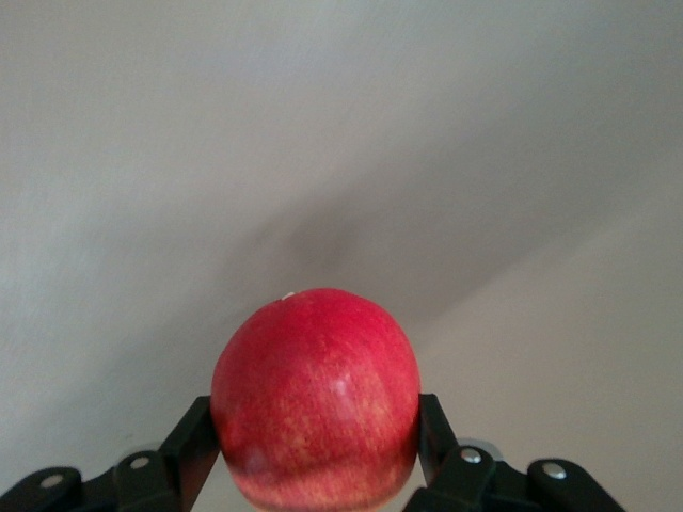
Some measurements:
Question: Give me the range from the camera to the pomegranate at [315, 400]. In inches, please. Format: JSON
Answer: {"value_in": 4.6}

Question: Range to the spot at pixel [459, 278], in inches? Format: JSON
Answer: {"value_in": 9.2}

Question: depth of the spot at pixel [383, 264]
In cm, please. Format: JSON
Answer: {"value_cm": 22.4}

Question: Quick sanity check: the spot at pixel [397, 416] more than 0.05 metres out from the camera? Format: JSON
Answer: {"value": true}

